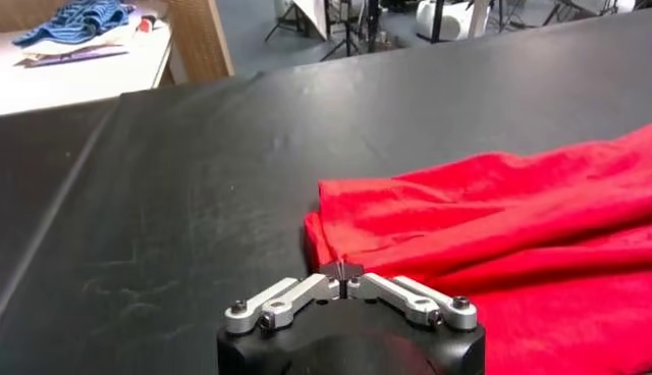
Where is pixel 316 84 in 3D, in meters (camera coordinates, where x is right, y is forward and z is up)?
(-0.016, 0.528, 0.165)

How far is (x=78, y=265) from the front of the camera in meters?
0.291

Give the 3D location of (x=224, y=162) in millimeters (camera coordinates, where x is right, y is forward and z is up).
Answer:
(-119, 392, 31)

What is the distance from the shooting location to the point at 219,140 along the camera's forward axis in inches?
16.88

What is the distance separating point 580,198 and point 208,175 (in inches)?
13.89

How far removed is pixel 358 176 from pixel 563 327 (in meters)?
0.214

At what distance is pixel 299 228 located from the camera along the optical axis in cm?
30.7

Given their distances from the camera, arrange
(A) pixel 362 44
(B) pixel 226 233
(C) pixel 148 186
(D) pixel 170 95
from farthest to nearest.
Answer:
(A) pixel 362 44, (D) pixel 170 95, (C) pixel 148 186, (B) pixel 226 233

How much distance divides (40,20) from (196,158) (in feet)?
3.676

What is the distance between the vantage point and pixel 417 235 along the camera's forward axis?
26.5 cm

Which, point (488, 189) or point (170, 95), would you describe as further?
point (170, 95)

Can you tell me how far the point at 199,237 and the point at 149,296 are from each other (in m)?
0.063

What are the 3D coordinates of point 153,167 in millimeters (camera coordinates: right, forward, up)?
(-205, 394, 25)

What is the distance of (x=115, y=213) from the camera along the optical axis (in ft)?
1.108

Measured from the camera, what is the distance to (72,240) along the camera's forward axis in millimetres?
314

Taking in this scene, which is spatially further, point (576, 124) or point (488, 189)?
point (576, 124)

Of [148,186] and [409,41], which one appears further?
[409,41]

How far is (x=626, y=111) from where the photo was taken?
16.44 inches

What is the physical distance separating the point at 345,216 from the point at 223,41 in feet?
2.733

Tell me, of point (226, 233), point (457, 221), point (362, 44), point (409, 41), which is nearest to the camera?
point (457, 221)

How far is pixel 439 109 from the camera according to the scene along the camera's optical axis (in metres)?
0.449

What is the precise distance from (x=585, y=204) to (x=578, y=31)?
1.798 feet

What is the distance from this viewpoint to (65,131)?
18.62 inches
